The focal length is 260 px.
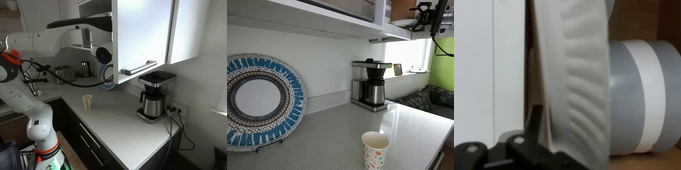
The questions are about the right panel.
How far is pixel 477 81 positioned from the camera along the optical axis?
15.9 cm

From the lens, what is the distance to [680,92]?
12.93 inches

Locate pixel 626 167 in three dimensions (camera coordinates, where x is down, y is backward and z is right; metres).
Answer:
(0.115, -0.360, 0.082)

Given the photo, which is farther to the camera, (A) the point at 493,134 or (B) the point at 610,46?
(B) the point at 610,46

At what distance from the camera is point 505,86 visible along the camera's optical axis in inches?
6.39

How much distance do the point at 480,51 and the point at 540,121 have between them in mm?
60

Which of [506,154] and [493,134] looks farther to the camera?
[493,134]

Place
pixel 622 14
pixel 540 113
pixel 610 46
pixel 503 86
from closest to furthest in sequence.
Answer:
1. pixel 540 113
2. pixel 503 86
3. pixel 610 46
4. pixel 622 14

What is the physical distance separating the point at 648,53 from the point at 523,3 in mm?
233

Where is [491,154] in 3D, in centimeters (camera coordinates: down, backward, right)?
(3.0, -11.1, -3.3)

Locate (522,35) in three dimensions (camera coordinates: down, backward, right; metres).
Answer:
(-0.030, -0.158, -0.028)

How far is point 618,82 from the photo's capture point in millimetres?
321

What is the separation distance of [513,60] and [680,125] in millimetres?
259

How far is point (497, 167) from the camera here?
0.362ft

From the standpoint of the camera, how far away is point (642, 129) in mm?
331

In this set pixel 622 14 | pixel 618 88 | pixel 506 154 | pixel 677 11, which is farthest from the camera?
pixel 622 14

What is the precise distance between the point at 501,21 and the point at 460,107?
0.194ft

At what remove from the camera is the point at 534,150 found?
105 millimetres

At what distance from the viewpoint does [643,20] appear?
0.508 meters

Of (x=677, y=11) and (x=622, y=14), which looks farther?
(x=622, y=14)

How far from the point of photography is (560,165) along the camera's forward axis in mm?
89
